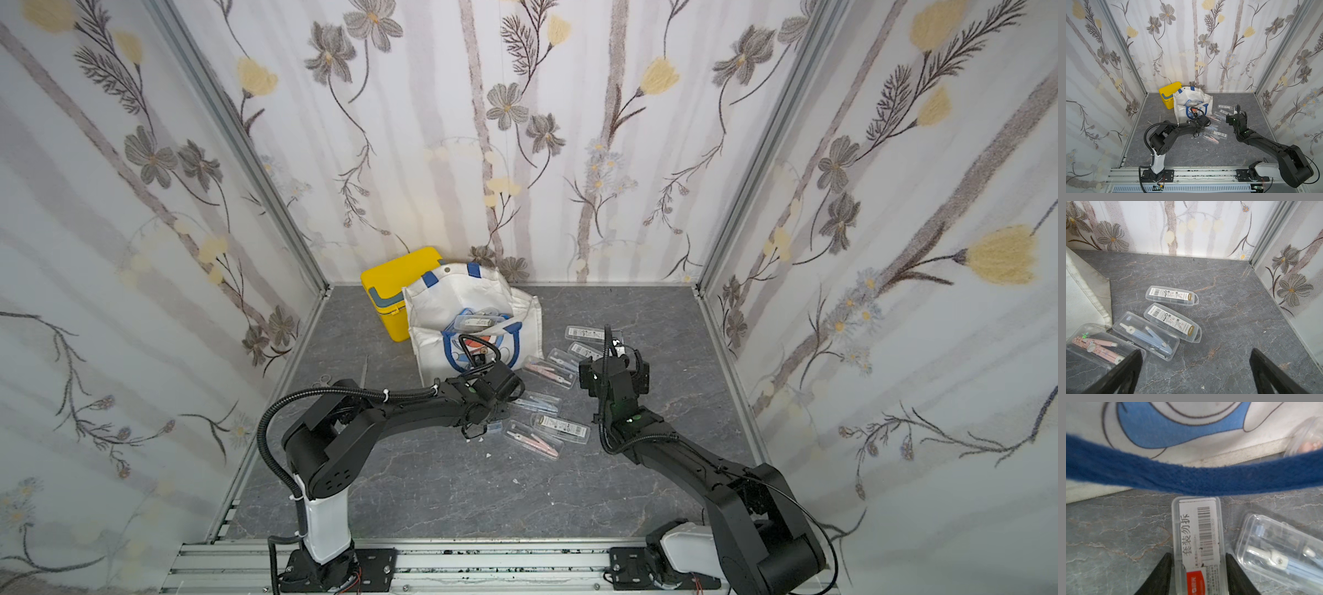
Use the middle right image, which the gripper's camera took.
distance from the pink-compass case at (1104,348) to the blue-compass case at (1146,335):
7.3 cm
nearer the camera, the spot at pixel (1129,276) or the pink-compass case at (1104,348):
the pink-compass case at (1104,348)
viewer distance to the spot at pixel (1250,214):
38.6 cm
